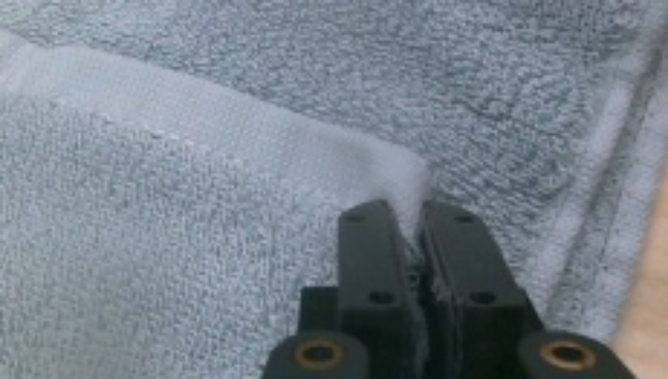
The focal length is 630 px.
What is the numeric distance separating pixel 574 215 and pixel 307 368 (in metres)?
0.06

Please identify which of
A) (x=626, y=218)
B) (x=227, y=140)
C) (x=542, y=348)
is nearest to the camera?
(x=542, y=348)

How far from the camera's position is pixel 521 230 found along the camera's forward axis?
10.4 cm

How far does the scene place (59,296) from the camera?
126 mm

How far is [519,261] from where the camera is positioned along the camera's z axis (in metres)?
0.10

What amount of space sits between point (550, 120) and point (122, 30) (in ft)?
0.39

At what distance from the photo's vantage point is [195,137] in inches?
5.63

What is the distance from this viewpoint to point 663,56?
0.12 m

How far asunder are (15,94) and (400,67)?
0.10 metres

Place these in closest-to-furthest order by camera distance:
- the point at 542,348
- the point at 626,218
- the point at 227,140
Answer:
the point at 542,348 < the point at 626,218 < the point at 227,140

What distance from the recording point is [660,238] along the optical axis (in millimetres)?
104

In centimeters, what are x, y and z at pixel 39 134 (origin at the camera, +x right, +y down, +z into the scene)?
(-7.5, -1.4, 16.2)

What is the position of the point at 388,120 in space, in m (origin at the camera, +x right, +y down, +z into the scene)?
(0.012, -0.015, 0.134)

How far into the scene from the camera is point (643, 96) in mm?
118

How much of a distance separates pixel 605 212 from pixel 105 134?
4.44 inches

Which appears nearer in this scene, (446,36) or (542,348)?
(542,348)

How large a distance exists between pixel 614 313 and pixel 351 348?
50mm

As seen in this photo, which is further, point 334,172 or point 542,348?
point 334,172

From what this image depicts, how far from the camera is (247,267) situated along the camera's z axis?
118 millimetres

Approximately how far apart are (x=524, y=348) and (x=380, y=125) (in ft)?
0.24

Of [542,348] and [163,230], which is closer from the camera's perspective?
[542,348]

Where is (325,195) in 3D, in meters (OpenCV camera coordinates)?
(-0.002, 0.001, 0.123)

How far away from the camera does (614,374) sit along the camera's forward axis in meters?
0.06
